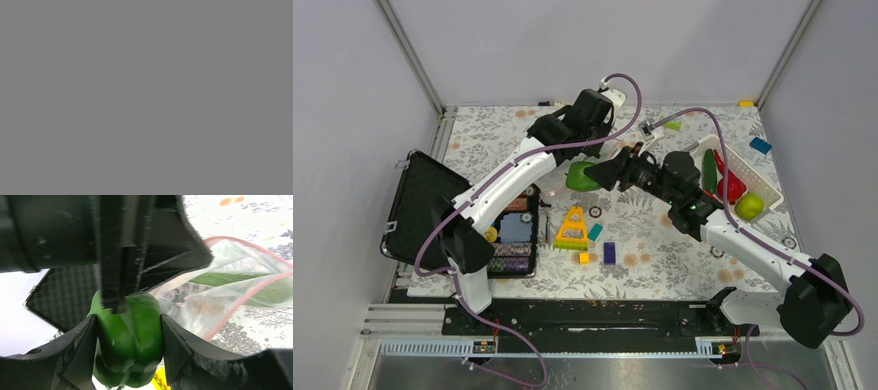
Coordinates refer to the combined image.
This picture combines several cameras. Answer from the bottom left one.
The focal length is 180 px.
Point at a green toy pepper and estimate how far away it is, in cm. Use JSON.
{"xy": [131, 348], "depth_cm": 11.8}
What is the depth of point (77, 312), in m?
0.576
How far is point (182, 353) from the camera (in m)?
0.085
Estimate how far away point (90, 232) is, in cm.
8.3
